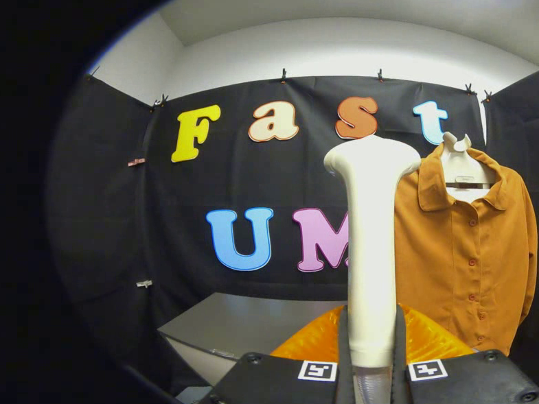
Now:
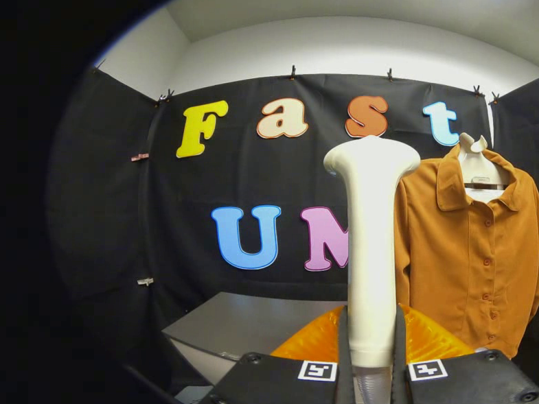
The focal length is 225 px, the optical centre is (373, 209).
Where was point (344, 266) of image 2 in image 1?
[337, 266]
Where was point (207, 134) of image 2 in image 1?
[200, 139]
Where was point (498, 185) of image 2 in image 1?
[483, 184]
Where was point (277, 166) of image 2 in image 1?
[269, 168]
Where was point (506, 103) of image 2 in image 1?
[498, 100]
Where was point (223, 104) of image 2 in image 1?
[216, 109]
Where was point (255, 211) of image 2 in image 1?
[248, 213]
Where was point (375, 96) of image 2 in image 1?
[365, 97]
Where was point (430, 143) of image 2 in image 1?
[421, 142]
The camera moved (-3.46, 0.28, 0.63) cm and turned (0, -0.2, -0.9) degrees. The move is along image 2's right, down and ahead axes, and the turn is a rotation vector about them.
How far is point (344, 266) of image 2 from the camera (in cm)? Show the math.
Same point in image 1: (337, 266)
Lens distortion: too large to triangulate
Estimated depth ~ 92.7 cm
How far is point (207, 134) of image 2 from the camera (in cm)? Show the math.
Same point in image 1: (200, 139)
Lens distortion: too large to triangulate
Estimated depth ~ 77.8 cm
